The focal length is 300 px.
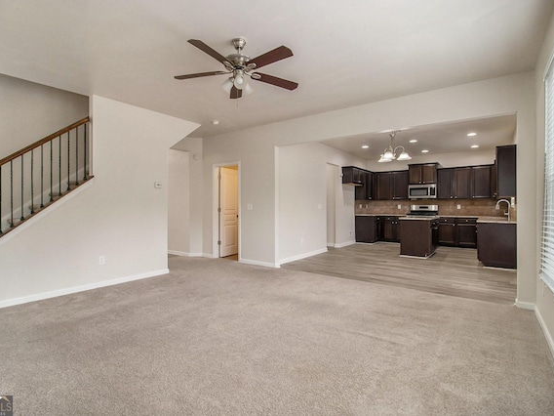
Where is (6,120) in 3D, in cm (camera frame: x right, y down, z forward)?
(-391, -126, 416)

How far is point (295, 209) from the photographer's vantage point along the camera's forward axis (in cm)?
652

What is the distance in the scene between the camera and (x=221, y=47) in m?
2.92

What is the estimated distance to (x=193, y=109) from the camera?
188 inches

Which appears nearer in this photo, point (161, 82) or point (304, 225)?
point (161, 82)

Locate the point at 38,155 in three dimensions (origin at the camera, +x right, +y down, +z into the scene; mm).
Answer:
(-3692, -808, 4488)

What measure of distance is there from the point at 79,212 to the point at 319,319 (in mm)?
3454

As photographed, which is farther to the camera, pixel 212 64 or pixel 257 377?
pixel 212 64

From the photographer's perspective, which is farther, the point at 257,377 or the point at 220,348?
the point at 220,348

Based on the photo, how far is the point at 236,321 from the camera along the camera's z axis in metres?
2.98

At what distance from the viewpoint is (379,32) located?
2739 mm

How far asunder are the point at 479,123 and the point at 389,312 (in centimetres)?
438

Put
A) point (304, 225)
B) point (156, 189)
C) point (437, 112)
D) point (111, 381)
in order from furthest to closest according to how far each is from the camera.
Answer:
point (304, 225) → point (156, 189) → point (437, 112) → point (111, 381)

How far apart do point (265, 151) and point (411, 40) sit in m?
3.25

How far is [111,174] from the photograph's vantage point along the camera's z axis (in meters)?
4.39

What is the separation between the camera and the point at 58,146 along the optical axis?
4.69 m

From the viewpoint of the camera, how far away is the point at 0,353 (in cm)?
226

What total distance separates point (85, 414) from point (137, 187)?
3630 mm

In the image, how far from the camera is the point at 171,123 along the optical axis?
205 inches

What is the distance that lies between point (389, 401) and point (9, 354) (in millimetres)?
2775

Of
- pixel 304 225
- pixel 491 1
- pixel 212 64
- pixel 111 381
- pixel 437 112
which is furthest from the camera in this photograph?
pixel 304 225

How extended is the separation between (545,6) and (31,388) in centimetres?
455

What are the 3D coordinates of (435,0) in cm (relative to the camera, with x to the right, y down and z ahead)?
(120, -157, 234)
